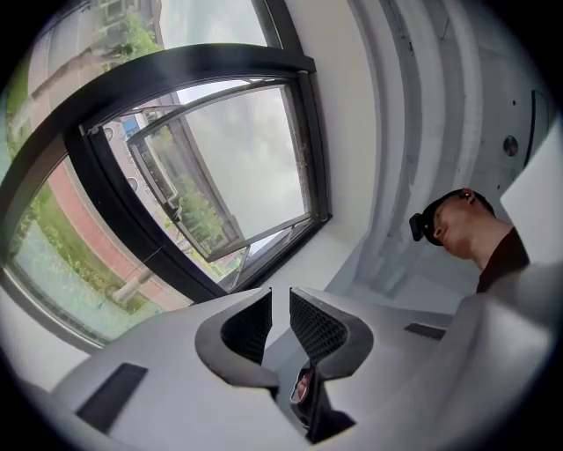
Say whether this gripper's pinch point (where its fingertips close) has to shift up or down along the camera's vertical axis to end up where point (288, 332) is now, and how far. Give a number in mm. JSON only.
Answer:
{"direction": "down", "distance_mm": 394}

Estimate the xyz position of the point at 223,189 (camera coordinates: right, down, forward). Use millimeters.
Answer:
(-291, -174, 617)

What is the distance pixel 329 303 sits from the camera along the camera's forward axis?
7.8cm

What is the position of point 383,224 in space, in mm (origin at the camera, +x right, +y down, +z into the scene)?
(727, -5, 817)

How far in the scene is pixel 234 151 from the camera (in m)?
0.546

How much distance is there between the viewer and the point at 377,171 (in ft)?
1.749

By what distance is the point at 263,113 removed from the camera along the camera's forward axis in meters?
0.503

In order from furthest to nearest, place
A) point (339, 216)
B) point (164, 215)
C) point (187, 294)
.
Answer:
point (339, 216)
point (164, 215)
point (187, 294)

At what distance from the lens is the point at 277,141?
0.603 metres

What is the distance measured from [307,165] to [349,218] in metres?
0.422

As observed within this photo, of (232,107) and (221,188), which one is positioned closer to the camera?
(232,107)

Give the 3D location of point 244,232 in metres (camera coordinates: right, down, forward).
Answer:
(-0.230, 0.044, 0.798)

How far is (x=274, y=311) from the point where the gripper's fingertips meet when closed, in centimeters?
50.7

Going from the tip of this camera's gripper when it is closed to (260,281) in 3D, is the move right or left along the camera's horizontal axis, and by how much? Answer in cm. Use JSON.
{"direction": "left", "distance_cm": 11.2}

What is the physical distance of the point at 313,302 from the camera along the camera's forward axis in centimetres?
8.2

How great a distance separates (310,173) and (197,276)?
2.275 feet

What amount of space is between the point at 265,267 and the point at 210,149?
24.20 inches

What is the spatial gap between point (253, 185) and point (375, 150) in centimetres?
60.1

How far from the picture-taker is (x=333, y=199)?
0.799 meters

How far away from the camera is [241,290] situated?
58.5 cm

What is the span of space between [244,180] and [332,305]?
66.7cm

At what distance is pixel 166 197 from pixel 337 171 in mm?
877

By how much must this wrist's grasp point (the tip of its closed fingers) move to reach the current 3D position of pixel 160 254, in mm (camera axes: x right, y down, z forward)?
(-363, 32, 195)

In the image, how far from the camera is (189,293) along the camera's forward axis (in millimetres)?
415

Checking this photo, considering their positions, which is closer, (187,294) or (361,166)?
(187,294)

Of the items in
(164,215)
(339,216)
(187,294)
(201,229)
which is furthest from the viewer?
(339,216)

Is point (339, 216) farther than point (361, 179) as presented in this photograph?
Yes
